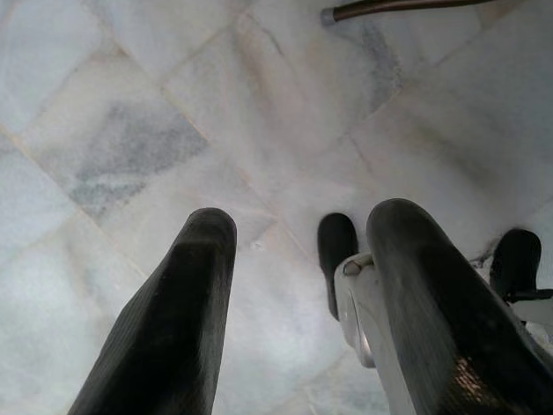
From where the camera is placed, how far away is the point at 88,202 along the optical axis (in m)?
0.635

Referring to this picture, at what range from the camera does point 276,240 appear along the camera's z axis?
0.634 meters

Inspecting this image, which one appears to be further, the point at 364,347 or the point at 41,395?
the point at 41,395

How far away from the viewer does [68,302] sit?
2.120ft

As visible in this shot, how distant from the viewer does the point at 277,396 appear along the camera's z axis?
646 mm

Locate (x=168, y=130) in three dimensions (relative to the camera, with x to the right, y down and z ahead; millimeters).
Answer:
(-188, -134, 626)

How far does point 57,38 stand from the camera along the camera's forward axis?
0.632 metres

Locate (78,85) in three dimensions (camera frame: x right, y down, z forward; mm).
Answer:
(-347, -215, 626)

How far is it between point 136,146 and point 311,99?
1.038ft

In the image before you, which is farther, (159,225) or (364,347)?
(159,225)

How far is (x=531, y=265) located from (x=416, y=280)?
26.28 inches

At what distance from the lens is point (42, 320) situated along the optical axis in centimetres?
64.9

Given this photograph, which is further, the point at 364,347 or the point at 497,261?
the point at 497,261

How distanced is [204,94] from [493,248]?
1.903ft

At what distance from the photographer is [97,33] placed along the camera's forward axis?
627 millimetres

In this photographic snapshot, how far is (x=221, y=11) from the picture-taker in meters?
0.617

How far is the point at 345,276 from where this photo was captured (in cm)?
32.1

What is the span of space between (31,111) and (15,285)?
0.312m

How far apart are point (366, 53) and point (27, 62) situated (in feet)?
1.968

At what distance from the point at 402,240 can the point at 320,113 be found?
1.866 ft

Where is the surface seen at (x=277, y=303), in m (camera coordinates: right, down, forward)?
(0.003, 0.171, 0.638)
